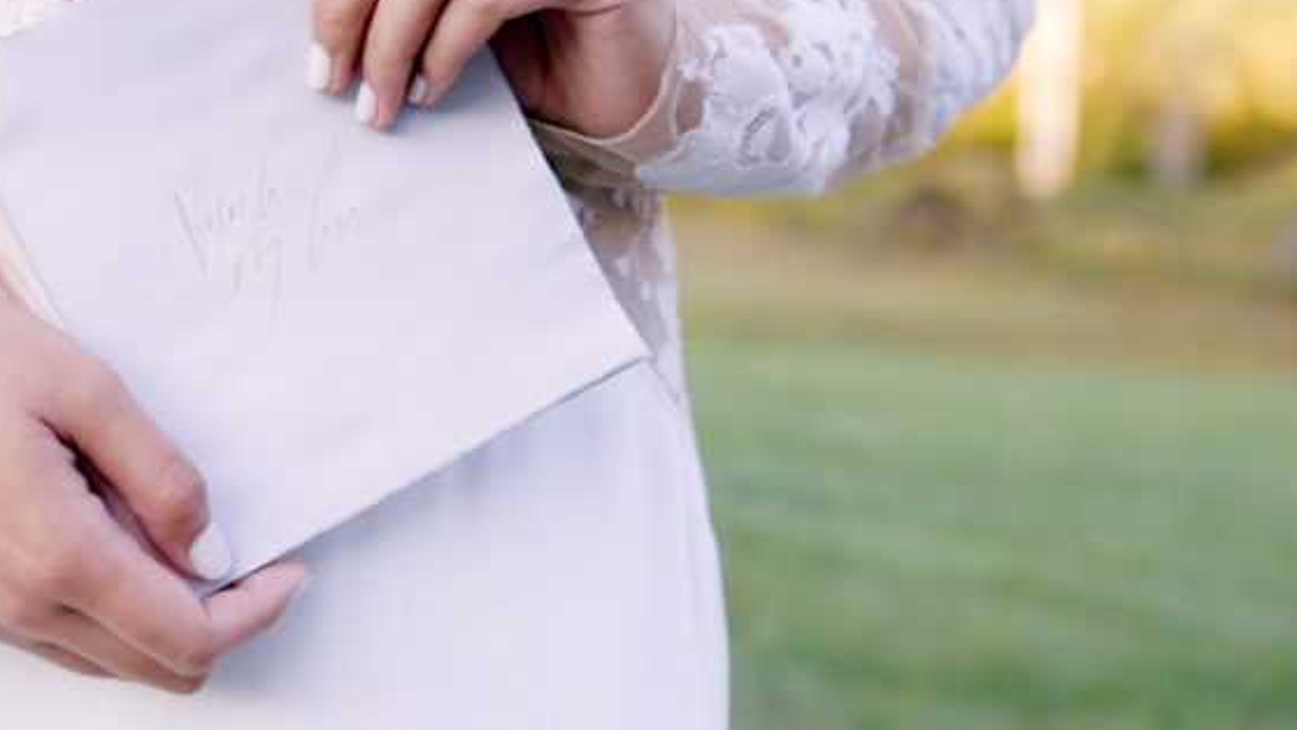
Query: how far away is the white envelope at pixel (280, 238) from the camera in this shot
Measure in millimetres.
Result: about 904 millimeters
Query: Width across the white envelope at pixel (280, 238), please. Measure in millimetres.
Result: about 175 millimeters
